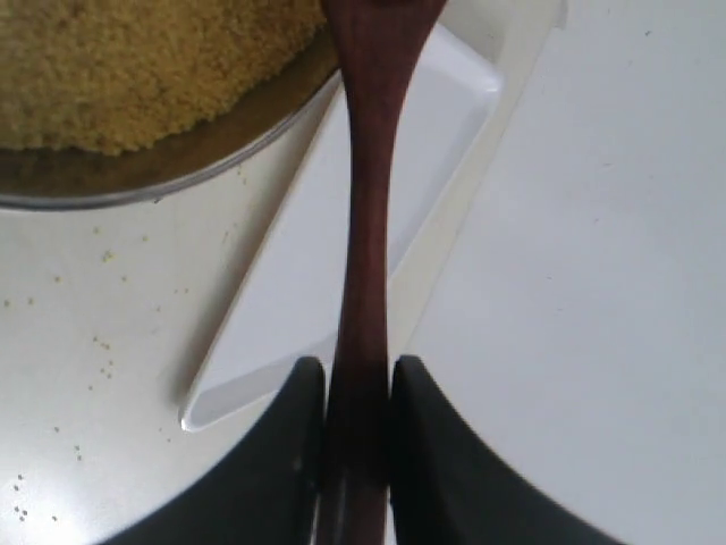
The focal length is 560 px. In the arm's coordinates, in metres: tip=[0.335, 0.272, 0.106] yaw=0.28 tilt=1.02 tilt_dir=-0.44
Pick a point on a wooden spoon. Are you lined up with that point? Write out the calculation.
Wooden spoon: at (379, 34)
Going straight down, the gripper lands at: (42, 142)
Offset right in the image: about 0.040 m
Offset up in the image: about 0.054 m
Image right, in the arm's axes = (cos(yaw), sin(yaw)) = (cos(0.28), sin(0.28)) = (0.961, 0.276)
Image up, in the arm's axes = (-sin(yaw), cos(yaw)) = (-0.276, 0.961)
Move = offset right * image right + offset up * image up = 0.040 * (0.961, 0.276) + 0.054 * (-0.276, 0.961) = (0.024, 0.063) m
Target = tip + move = (0.335, 0.272) + (0.024, 0.063) = (0.359, 0.335) m
Distance to move = sqrt(0.024^2 + 0.063^2) = 0.067 m
Lined up (within 0.02 m)? 0.067 >= 0.02, so no
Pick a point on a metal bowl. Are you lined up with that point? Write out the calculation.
Metal bowl: at (43, 178)
Going straight down, the gripper lands at: (42, 142)
Offset right in the image: about -0.018 m
Offset up in the image: about 0.043 m (as if seen from straight overhead; perspective puts the point's pixel below the landing spot)
Image right, in the arm's axes = (cos(yaw), sin(yaw)) = (cos(0.28), sin(0.28)) = (0.961, 0.276)
Image up, in the arm's axes = (-sin(yaw), cos(yaw)) = (-0.276, 0.961)
Move = offset right * image right + offset up * image up = -0.018 * (0.961, 0.276) + 0.043 * (-0.276, 0.961) = (-0.029, 0.036) m
Target = tip + move = (0.335, 0.272) + (-0.029, 0.036) = (0.306, 0.308) m
Distance to move = sqrt((-0.029)^2 + 0.036^2) = 0.046 m
Lined up (within 0.02 m)? 0.046 >= 0.02, so no
